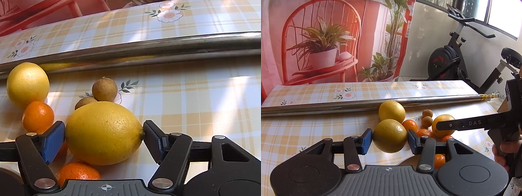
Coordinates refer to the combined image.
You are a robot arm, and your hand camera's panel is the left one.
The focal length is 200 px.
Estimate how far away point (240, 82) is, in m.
0.170
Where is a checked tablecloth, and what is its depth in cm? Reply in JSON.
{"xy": [234, 105], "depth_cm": 16.0}
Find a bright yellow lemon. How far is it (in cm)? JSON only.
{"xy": [104, 132], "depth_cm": 12.2}
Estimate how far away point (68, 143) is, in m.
0.133
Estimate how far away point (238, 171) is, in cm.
5.5
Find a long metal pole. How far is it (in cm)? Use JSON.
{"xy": [167, 49], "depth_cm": 20.4}
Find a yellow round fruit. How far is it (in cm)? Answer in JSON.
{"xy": [28, 85], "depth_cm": 21.7}
